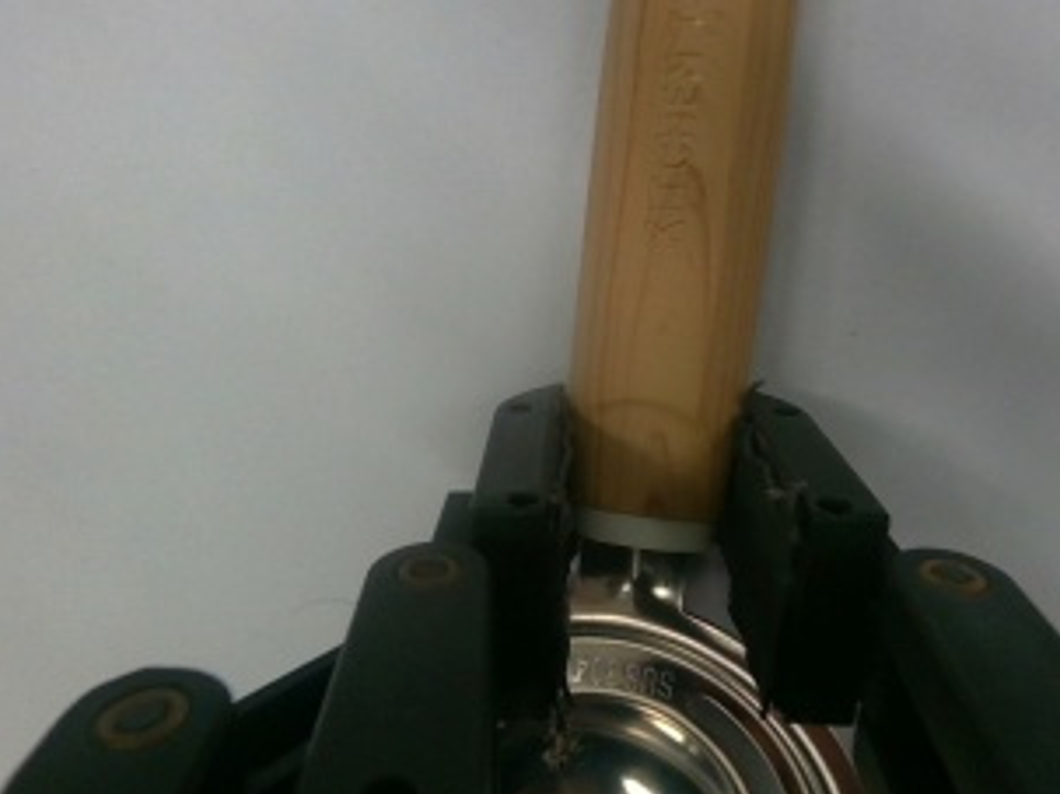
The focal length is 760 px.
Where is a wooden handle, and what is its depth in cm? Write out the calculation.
Position in the image: (690, 113)
Opposite edges: (586, 260), (759, 279)
Span in pixels = sqrt((759 - 586)^2 + (279 - 260)^2) = 174 px
Real span ≈ 2.0 cm
Distance from the camera = focal length * real span / span in pixels = 760 * 2.0 / 174 = 8.7 cm
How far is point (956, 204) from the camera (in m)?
0.106
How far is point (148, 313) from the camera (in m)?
0.118
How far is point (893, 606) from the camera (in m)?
0.069
